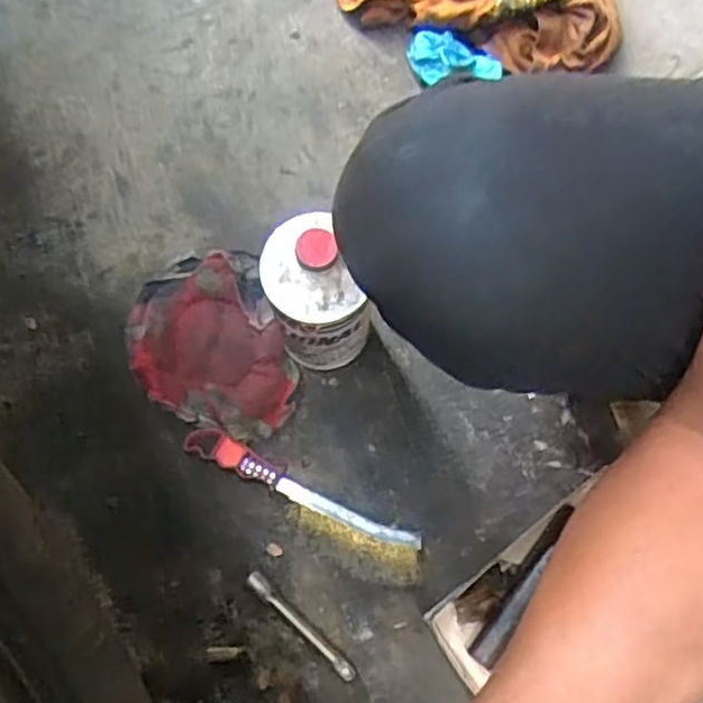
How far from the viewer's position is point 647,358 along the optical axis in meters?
0.330

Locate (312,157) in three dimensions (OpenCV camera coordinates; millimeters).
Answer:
(-40, -199, 772)

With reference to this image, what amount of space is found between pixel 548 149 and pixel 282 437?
0.466m

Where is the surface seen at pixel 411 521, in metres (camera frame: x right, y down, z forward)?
(0.055, 0.156, 0.687)

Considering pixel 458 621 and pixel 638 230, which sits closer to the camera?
pixel 638 230

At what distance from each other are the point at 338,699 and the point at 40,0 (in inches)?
29.75

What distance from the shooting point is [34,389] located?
71.2cm

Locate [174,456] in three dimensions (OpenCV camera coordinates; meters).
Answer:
(-0.163, 0.097, 0.694)

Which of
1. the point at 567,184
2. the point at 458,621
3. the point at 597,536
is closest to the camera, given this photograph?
the point at 567,184

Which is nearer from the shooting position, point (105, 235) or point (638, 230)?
point (638, 230)

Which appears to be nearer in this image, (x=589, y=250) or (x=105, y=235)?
(x=589, y=250)

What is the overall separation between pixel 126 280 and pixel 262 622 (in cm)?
34.8

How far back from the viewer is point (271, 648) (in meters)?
0.659

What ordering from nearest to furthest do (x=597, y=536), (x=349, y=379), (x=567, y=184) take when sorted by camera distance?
(x=567, y=184), (x=597, y=536), (x=349, y=379)

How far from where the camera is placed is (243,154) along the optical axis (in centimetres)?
77.4

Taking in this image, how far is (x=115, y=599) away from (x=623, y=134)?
0.580m

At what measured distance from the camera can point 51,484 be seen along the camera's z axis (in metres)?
0.690

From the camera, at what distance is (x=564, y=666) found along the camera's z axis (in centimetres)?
29.5

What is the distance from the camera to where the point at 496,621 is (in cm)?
64.1

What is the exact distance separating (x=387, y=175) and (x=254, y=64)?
1.817 ft

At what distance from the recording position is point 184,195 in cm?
75.8

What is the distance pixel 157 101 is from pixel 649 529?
65.6cm

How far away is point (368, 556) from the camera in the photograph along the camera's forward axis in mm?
660
